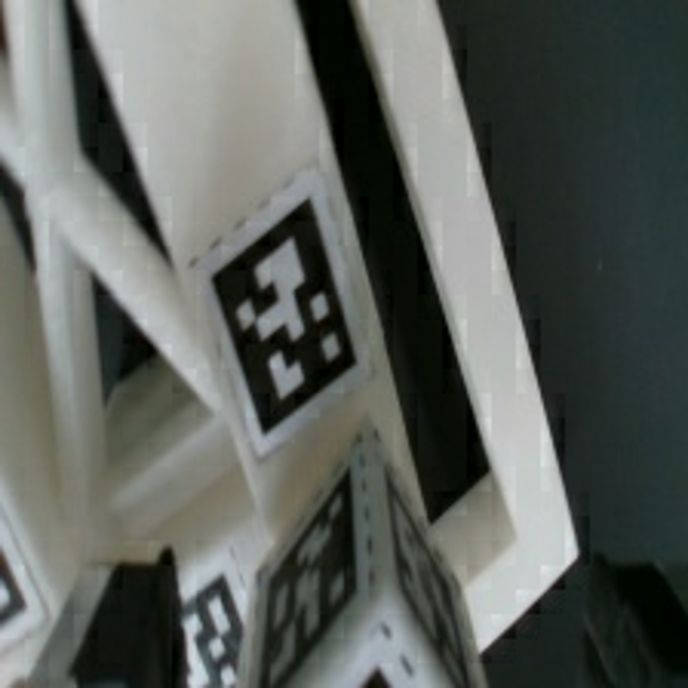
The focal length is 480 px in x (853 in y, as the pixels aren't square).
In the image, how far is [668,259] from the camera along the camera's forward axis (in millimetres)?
201

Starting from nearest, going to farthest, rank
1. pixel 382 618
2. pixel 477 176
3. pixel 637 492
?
pixel 382 618
pixel 477 176
pixel 637 492

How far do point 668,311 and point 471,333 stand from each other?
0.326ft

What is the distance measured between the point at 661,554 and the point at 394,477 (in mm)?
216

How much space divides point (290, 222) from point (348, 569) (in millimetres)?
33

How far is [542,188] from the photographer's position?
0.621 ft

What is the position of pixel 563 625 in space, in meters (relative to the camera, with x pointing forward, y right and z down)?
(0.235, 0.103, 0.078)

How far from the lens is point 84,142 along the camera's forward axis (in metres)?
0.172

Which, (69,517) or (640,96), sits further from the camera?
(640,96)

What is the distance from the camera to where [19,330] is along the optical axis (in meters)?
0.098

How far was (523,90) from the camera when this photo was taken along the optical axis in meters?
0.181

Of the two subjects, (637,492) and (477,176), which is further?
(637,492)

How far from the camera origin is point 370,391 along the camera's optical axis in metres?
0.087

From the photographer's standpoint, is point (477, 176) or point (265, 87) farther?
point (477, 176)

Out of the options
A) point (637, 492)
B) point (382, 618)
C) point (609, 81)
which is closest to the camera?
point (382, 618)

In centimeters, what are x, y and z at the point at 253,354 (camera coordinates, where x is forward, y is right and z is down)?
(8.4, -1.7, 0.2)

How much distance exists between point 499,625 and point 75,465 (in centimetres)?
16.0

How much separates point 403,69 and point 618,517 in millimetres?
161

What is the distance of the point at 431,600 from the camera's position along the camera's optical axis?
74 millimetres

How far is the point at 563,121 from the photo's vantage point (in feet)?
0.606

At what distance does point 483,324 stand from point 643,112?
3.27 inches

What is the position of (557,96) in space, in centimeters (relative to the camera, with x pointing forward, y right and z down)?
(18.3, 7.8, -5.1)

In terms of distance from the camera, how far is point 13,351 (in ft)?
0.313
